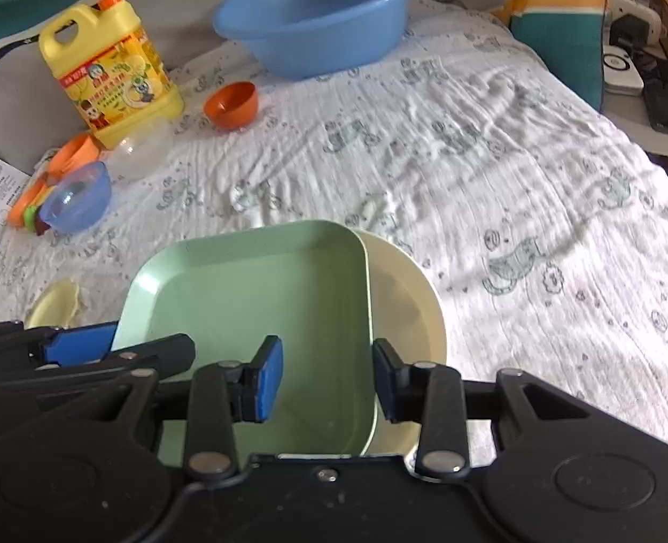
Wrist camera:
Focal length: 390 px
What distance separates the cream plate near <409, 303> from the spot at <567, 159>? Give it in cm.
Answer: 17.8
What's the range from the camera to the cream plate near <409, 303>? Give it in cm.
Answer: 21.8
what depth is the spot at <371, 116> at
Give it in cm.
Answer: 36.0
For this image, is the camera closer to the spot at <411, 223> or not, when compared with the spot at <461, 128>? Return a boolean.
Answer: True
